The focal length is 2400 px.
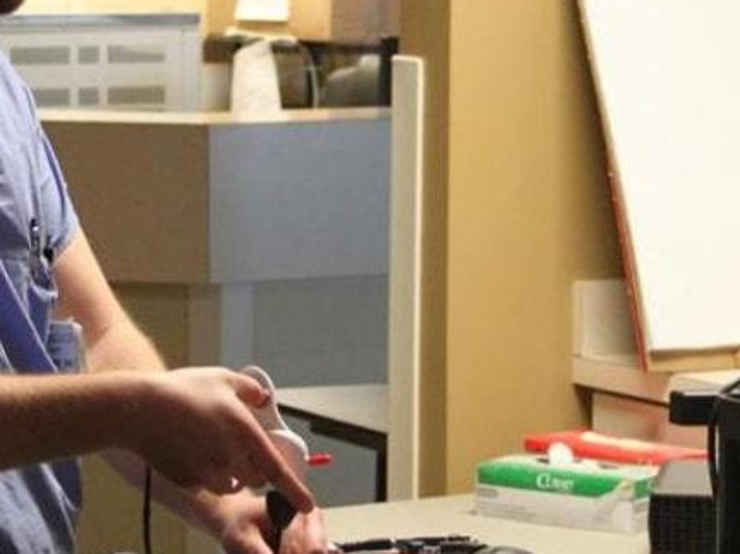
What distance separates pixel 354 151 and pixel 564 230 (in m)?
0.89

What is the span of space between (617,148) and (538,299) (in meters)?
0.25

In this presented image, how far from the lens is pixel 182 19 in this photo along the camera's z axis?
5.22m

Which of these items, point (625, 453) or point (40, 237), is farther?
point (625, 453)

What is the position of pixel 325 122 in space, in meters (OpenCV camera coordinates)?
(-0.08, -0.27, 4.12)

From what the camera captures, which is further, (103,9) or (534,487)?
(103,9)

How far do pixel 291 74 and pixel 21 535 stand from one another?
517 centimetres

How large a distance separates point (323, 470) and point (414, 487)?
650 mm

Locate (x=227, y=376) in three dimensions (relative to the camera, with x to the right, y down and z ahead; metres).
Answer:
(-0.10, 0.07, 1.72)

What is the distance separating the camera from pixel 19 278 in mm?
1899

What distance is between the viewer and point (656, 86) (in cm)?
332

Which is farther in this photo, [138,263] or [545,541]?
[138,263]

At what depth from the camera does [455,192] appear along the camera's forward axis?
329cm

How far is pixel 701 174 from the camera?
3311mm

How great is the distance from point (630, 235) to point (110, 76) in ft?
6.60

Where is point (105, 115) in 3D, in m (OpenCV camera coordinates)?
(-0.46, -0.28, 4.21)

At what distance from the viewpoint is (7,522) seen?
1.81 meters

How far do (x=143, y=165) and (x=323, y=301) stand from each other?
423 mm

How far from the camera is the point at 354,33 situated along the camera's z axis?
6.78 m

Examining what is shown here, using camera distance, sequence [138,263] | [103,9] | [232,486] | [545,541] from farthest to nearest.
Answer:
[103,9], [138,263], [545,541], [232,486]

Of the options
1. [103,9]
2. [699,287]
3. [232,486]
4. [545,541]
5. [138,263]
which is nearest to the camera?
[232,486]

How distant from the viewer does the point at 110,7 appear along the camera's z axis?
7.68 m

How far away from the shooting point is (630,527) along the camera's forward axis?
280cm
